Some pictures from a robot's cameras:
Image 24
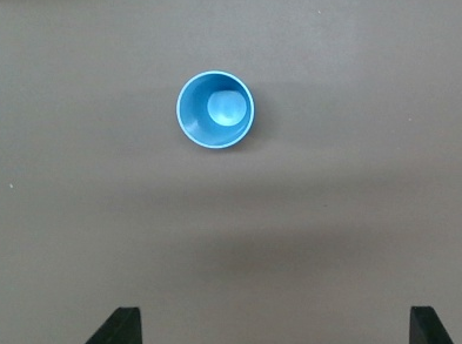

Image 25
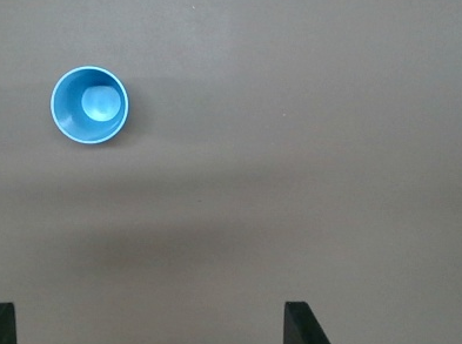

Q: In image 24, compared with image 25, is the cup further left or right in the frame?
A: Right
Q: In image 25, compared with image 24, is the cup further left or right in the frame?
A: Left
